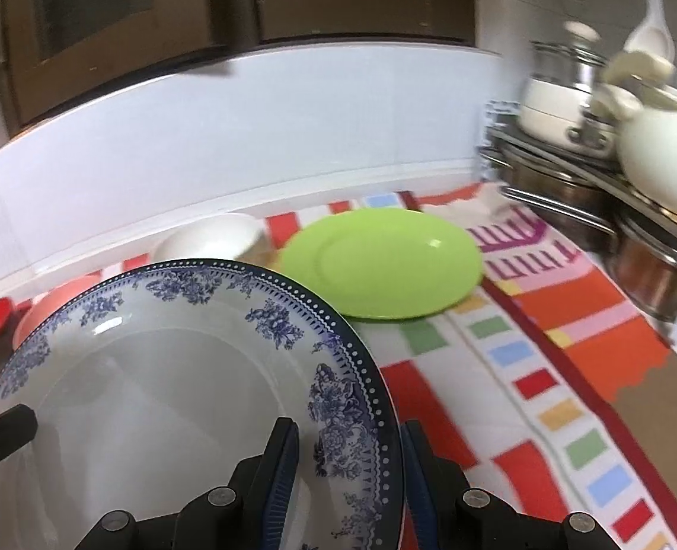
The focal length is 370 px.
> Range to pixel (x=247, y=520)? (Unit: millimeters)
The camera is 65 mm from pixel (x=247, y=520).
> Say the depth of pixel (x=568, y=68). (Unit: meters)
Estimated at 0.320 m.
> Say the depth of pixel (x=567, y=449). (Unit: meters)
0.188 m, roughly.
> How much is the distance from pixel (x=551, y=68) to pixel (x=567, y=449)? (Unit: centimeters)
Around 41.4 cm.
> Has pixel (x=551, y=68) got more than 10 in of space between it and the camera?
Yep.
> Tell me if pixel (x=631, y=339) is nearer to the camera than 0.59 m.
Yep.
